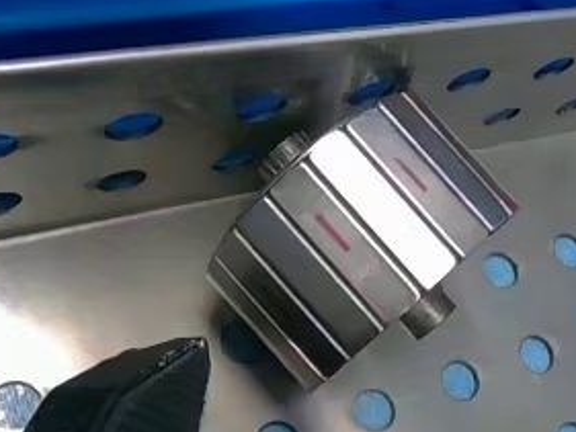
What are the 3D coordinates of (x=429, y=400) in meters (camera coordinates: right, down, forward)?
(0.023, 0.030, 0.129)

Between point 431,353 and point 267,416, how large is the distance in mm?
30

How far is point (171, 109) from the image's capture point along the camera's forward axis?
0.343 feet

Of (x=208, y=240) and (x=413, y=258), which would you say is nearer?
(x=413, y=258)

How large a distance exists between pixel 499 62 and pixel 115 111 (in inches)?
2.23

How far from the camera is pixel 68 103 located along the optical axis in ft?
0.315

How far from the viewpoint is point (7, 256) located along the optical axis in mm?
121

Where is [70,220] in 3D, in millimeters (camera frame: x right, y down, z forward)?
(-31, 1, 123)

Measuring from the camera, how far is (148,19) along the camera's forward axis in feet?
0.328

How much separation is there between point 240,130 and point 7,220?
3.4 centimetres

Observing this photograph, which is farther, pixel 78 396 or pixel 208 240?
pixel 208 240

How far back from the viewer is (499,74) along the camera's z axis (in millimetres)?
124

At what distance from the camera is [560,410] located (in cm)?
13.5

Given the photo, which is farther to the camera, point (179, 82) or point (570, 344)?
point (570, 344)

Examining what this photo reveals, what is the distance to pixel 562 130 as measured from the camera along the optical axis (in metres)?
0.158

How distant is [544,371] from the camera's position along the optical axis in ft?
0.451

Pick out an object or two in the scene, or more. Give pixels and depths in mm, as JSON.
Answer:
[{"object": "metal rollers", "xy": [361, 238], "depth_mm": 106}]
